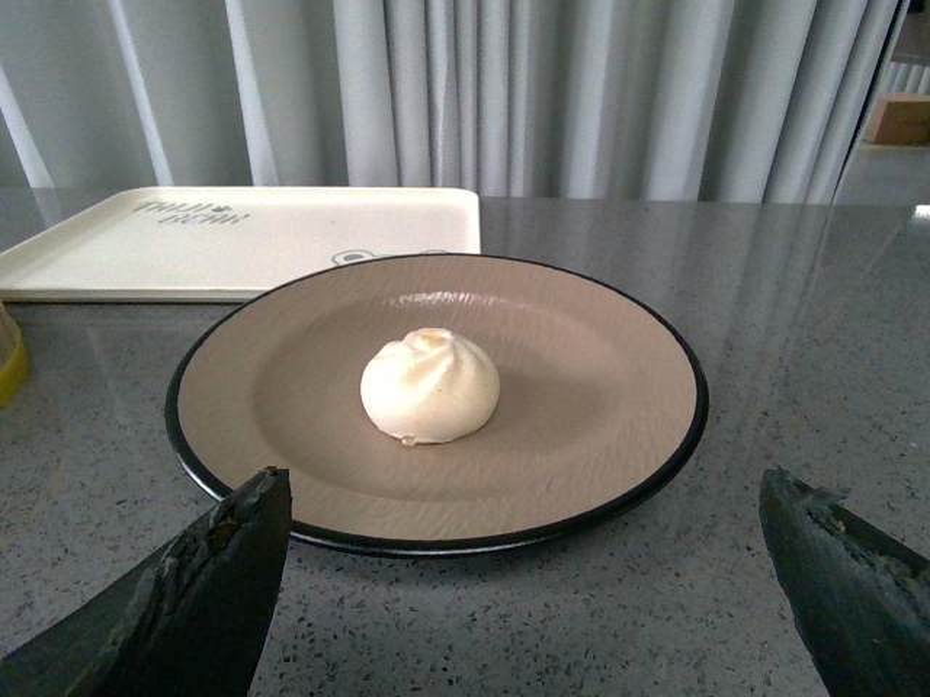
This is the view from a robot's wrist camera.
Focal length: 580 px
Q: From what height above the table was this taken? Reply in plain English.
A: The camera is 6.9 in above the table.
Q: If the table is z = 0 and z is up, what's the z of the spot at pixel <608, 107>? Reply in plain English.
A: Relative to the table, the height of the spot at pixel <608, 107> is 3.9 in.
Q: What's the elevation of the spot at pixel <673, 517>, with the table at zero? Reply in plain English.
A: Measured up from the table, the spot at pixel <673, 517> is at 0.0 in.
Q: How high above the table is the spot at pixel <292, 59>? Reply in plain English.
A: Measured up from the table, the spot at pixel <292, 59> is at 5.5 in.
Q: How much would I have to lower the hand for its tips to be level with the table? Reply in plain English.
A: The fingertips are 4.1 in off the table.
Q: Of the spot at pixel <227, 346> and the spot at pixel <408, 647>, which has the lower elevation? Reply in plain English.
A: Of the spot at pixel <227, 346> and the spot at pixel <408, 647>, the spot at pixel <408, 647> is lower.
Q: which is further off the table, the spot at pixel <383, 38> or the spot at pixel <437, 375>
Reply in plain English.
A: Of the spot at pixel <383, 38> and the spot at pixel <437, 375>, the spot at pixel <383, 38> is higher.
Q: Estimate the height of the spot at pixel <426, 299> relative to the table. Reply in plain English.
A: Measured up from the table, the spot at pixel <426, 299> is at 1.4 in.
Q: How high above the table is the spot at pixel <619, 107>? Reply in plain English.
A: Relative to the table, the height of the spot at pixel <619, 107> is 3.8 in.
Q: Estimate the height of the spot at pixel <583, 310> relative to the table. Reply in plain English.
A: Relative to the table, the height of the spot at pixel <583, 310> is 1.7 in.
